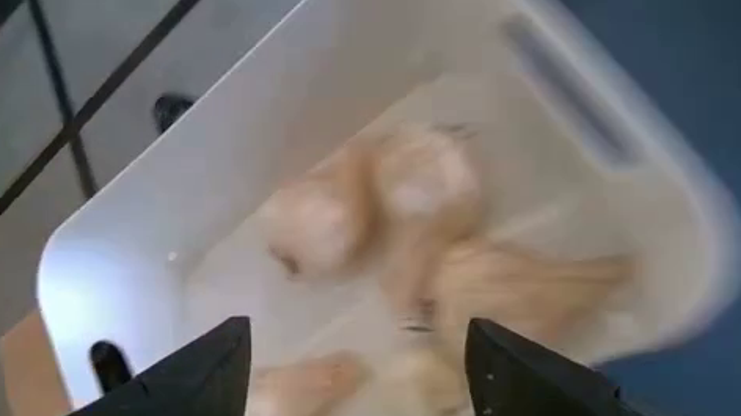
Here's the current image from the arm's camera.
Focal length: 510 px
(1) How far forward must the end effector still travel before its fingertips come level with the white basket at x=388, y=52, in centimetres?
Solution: about 11.5 cm
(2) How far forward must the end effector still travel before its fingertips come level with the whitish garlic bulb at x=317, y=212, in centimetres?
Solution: about 9.8 cm
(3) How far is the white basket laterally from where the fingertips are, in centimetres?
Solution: right by 1.9 cm
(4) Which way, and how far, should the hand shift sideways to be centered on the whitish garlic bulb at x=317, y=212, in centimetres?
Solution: left by 0.8 cm
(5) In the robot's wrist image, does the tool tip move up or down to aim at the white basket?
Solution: up
